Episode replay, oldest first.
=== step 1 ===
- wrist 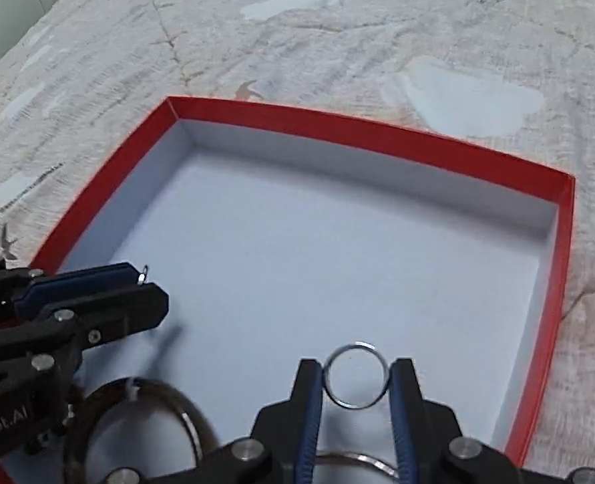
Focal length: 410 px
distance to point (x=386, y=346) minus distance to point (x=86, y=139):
-153 millimetres
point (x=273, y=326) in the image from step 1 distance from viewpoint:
160 millimetres
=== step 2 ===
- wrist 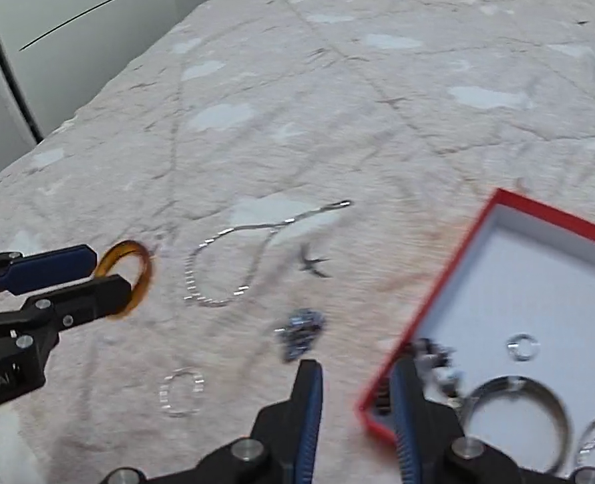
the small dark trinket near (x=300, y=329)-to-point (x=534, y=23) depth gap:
397 millimetres
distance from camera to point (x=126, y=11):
1203 millimetres
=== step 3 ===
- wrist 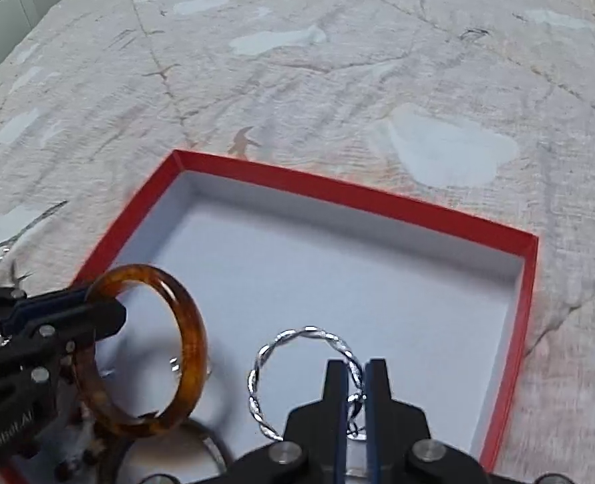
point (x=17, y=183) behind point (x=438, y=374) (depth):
181 millimetres
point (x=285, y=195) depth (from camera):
217 millimetres
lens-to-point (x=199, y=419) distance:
174 millimetres
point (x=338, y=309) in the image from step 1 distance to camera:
158 millimetres
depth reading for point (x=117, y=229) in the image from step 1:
206 millimetres
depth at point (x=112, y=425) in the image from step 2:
277 millimetres
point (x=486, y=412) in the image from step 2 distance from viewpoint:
215 millimetres
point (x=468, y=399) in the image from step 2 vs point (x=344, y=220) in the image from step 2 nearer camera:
point (x=468, y=399) in the image from step 2
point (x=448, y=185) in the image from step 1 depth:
160 millimetres
